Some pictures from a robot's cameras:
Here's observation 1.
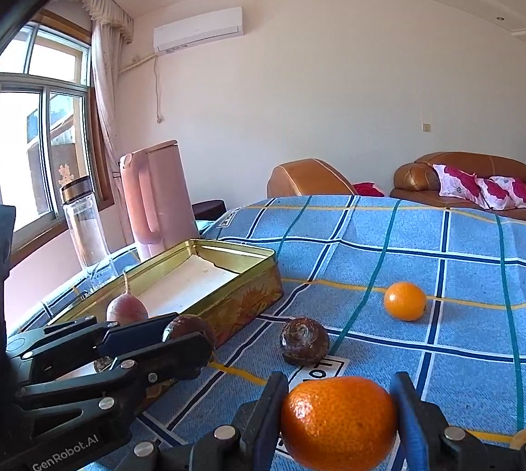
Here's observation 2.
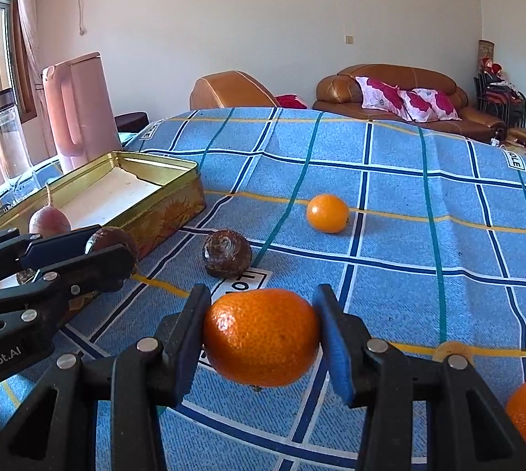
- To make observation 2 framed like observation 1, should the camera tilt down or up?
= up
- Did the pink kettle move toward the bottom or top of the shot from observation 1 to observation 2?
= top
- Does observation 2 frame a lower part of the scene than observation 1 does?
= yes
